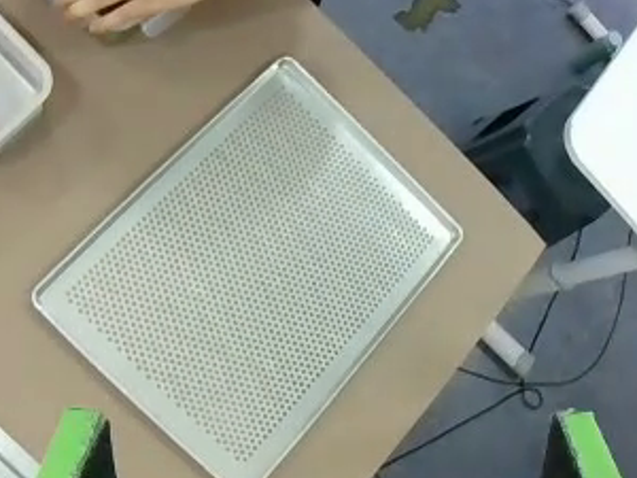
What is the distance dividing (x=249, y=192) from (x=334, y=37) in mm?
228

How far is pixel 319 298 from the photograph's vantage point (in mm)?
849

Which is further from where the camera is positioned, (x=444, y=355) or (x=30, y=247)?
(x=444, y=355)

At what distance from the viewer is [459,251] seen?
0.916 metres

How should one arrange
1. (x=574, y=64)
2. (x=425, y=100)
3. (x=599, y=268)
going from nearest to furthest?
(x=599, y=268) → (x=425, y=100) → (x=574, y=64)

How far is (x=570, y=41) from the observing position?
2167mm

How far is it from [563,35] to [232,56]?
1588mm

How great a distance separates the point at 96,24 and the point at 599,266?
38.25 inches

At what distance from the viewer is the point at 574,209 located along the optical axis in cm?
152.9

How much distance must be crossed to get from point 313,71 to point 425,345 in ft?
1.143

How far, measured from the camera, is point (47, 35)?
80.7cm

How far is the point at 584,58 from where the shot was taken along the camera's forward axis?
6.864 feet

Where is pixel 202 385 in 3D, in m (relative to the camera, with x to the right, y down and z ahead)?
(-0.121, 0.154, 0.791)

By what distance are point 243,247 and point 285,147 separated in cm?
12.7

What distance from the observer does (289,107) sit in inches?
34.70

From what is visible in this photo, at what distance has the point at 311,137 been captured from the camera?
884mm

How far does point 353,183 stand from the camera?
889mm

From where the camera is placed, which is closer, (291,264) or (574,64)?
(291,264)

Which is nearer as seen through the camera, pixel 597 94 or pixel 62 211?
pixel 62 211

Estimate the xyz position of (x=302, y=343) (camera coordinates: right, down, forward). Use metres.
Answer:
(-0.017, 0.113, 0.833)

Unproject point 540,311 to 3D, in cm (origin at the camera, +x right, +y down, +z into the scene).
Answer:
(57.6, 19.0, 194.1)

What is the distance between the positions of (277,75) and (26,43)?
11.47 inches

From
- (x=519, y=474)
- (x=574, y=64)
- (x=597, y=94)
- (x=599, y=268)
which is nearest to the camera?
(x=597, y=94)
